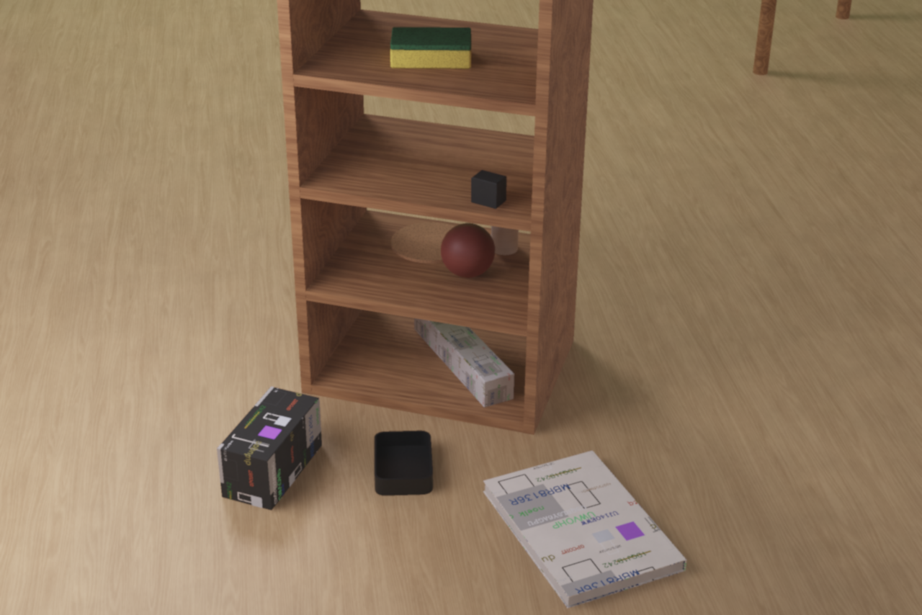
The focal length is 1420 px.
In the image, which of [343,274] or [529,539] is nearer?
[529,539]

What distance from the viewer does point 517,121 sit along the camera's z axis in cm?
251.3

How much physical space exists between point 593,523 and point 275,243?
780 millimetres

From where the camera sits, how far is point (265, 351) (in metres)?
1.88

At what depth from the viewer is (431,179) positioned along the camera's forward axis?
166.4 centimetres

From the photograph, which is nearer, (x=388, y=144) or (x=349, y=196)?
(x=349, y=196)

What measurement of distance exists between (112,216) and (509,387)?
2.569ft

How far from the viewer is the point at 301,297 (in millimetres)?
1724

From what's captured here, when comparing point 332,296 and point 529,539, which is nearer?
point 529,539

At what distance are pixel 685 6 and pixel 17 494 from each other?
190.7 cm

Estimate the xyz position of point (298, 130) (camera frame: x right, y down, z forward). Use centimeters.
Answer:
(-18.4, -20.0, 161.3)

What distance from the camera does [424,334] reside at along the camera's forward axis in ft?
6.15

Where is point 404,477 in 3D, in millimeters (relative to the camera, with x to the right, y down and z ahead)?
(-66, 198, 1651)

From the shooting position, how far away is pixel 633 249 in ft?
6.96

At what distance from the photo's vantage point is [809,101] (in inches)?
102.31

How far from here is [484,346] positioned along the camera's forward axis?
1798 mm

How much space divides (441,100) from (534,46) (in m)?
0.17
